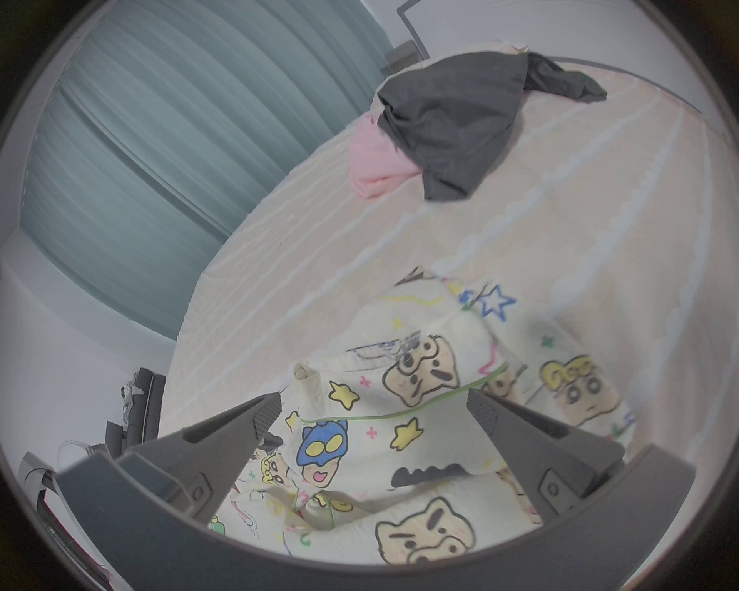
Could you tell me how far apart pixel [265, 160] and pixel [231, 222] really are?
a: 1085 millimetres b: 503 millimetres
b
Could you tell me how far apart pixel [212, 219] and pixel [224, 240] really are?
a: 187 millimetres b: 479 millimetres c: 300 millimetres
a
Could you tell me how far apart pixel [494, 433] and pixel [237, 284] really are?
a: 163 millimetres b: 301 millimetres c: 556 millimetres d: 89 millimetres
c
